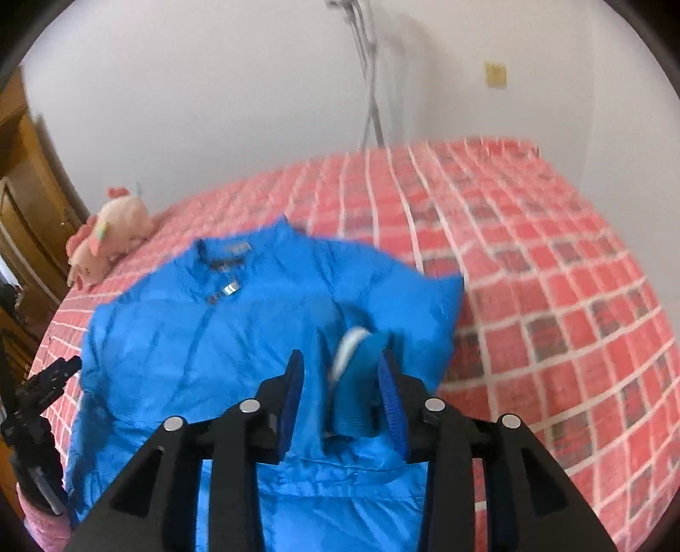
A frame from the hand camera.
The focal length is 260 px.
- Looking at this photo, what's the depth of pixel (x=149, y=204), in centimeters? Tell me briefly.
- Pixel (x=149, y=204) is at a depth of 107.7 cm.
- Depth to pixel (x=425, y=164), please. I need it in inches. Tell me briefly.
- Measured from the camera, pixel (x=425, y=164) is 17.0 in away.
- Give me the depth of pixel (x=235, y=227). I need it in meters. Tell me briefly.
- Seen from the camera, pixel (x=235, y=227) lies at a depth of 0.428 m.
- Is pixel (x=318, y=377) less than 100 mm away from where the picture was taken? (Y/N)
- N
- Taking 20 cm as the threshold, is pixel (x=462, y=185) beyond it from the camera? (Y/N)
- Y
